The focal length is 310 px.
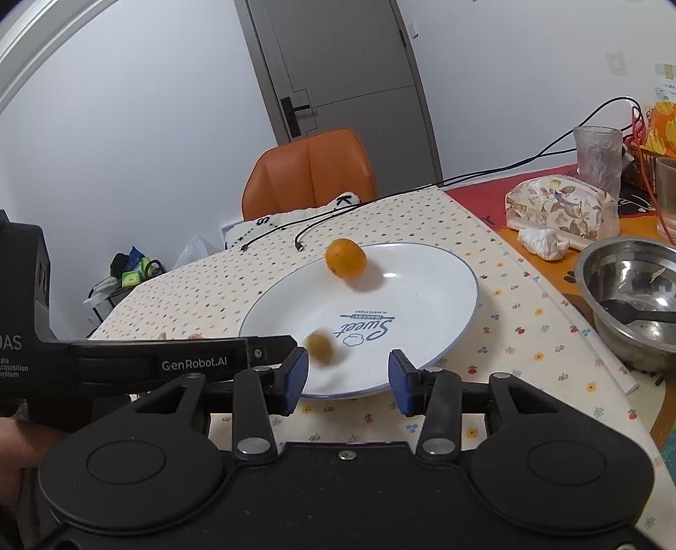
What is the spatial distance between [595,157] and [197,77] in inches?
74.85

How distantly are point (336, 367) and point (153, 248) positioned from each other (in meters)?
2.04

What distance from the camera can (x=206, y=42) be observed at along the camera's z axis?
4.246 feet

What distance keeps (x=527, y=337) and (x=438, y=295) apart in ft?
0.29

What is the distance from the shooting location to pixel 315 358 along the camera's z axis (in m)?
0.26

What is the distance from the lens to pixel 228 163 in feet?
5.44

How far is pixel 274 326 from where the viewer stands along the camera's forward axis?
0.30 m

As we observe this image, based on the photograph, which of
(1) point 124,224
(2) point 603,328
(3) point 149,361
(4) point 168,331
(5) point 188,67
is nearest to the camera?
(3) point 149,361

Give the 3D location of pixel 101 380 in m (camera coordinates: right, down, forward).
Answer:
(-0.098, 0.040, 0.093)

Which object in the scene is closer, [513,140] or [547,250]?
[547,250]

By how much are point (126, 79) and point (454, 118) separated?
1.95 m

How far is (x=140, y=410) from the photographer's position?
6.4 cm

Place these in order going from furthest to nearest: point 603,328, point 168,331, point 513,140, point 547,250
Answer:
point 513,140, point 168,331, point 547,250, point 603,328

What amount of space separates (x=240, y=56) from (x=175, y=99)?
45.7cm

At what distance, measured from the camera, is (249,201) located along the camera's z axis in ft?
3.32

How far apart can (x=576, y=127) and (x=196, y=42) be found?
75.86 inches

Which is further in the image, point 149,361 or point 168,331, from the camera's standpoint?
point 168,331

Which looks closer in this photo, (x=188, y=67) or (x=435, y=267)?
(x=435, y=267)

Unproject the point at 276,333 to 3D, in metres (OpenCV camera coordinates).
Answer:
(-0.067, 0.051, 0.291)

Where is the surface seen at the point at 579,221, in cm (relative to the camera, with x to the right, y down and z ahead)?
(25.3, -6.4, 27.2)

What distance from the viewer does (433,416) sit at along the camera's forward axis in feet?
0.23

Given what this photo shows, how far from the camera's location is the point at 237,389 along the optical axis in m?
0.08

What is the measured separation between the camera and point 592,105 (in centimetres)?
51.7
